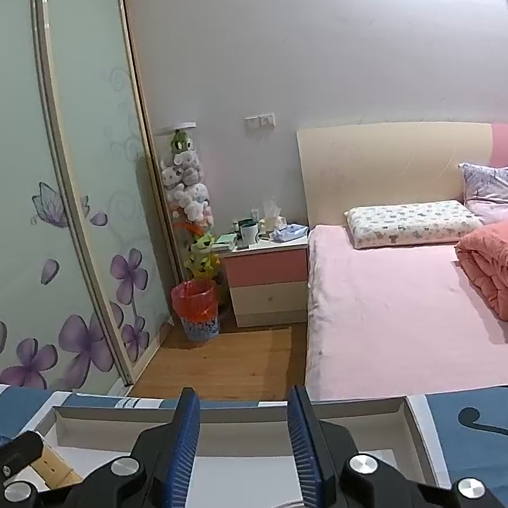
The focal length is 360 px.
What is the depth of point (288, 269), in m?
1.854
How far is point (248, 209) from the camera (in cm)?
211.7
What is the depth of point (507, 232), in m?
0.915
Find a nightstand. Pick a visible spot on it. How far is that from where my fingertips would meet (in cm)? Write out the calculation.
Where the fingertips would meet: pixel (246, 406), depth ≈ 12.9 cm
Nightstand: pixel (266, 276), depth ≈ 189.5 cm
Forward = object depth − fingertip depth = 189.5 − 12.9 = 176.6 cm
Right of the fingertips ≈ 11.5 cm
Down from the fingertips ≈ -19.3 cm
Distance = √(forward² + right² + down²) = √(176.6² + 11.5² + (-19.3)²) = 178.0 cm
